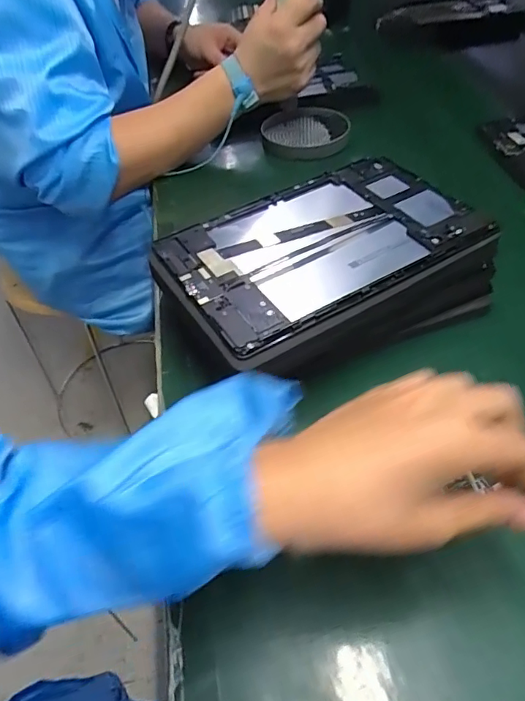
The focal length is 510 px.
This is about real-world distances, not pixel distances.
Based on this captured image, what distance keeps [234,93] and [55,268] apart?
397 mm

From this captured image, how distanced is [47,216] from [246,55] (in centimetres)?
34.7

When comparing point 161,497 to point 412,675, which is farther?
point 412,675

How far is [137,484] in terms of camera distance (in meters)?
0.241

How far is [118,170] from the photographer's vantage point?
1.921 feet

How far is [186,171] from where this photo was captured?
0.637 m

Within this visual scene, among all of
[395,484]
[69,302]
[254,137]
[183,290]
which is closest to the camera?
[395,484]

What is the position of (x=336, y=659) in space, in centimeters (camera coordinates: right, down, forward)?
(3.9, 16.4, 26.9)

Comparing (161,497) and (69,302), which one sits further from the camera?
(69,302)

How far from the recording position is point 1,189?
0.687 metres

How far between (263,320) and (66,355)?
1175 mm

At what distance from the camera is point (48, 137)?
0.544 m

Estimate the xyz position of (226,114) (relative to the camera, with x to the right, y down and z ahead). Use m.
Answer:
(-0.043, -0.282, 0.606)

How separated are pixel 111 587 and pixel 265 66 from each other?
1.906 ft

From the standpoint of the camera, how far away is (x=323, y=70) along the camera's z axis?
0.780 meters

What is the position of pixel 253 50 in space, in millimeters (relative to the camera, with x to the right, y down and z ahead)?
(-11, -355, 600)

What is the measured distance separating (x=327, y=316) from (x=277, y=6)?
0.416 metres

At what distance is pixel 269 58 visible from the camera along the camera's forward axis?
0.595m

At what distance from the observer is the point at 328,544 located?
225 mm

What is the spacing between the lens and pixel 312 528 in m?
0.222

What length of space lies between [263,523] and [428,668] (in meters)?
0.127

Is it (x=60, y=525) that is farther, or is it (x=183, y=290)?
(x=183, y=290)

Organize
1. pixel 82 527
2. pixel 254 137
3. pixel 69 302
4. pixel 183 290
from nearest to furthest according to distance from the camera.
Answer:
1. pixel 82 527
2. pixel 183 290
3. pixel 254 137
4. pixel 69 302
